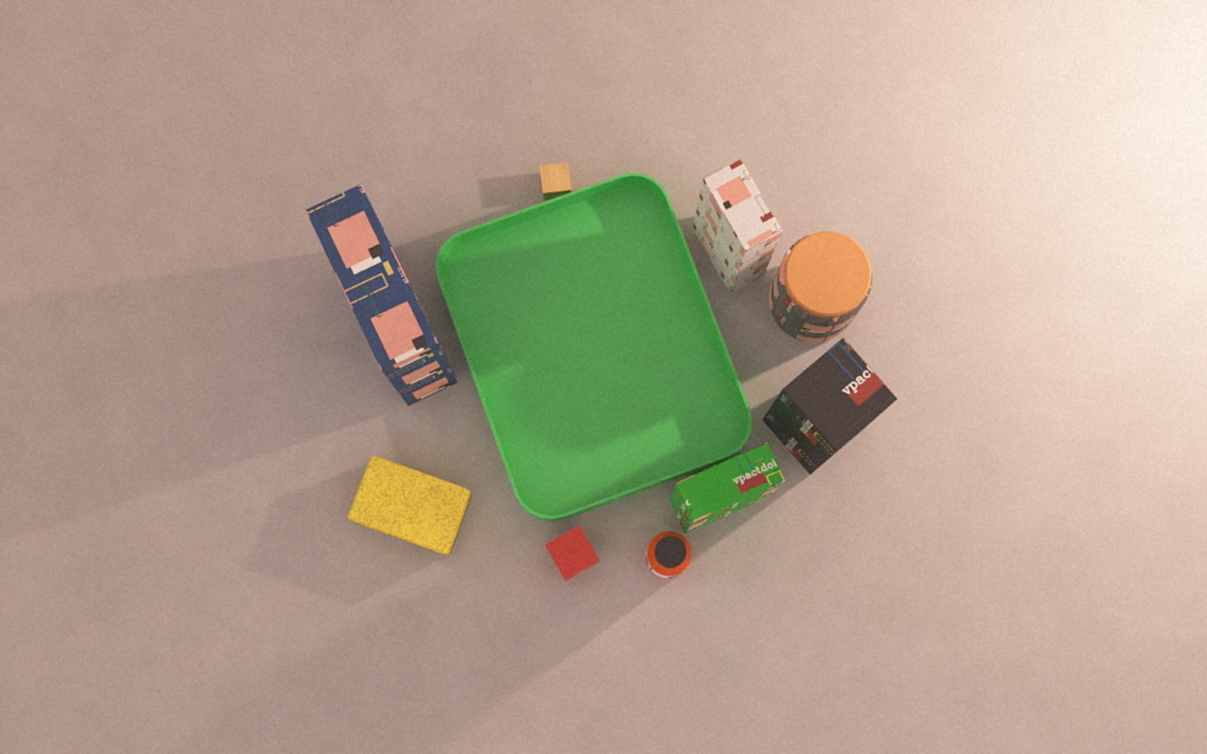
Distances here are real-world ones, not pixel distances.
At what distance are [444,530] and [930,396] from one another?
0.506 metres

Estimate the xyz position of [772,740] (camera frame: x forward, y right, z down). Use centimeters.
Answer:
(168.9, 16.5, 35.5)

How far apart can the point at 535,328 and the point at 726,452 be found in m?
0.231

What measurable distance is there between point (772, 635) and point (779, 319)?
31.4cm

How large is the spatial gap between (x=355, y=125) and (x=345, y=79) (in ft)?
0.168

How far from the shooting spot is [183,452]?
5.689ft

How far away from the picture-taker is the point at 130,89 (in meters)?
1.796

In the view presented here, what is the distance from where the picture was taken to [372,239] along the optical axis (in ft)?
5.073

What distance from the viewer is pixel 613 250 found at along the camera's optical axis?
69.51 inches

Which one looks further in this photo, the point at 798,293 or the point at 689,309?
the point at 689,309

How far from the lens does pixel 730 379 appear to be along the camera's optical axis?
1.744m

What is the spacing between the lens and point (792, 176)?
1782mm

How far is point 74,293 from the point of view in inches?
69.32

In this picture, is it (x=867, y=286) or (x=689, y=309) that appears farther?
(x=689, y=309)

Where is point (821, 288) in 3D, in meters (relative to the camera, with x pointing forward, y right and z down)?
(1.632, 0.206, -0.083)

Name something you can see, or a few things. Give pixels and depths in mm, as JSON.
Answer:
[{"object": "box", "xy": [827, 405], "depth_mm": 1541}]

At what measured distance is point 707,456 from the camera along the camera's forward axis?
173.1 centimetres
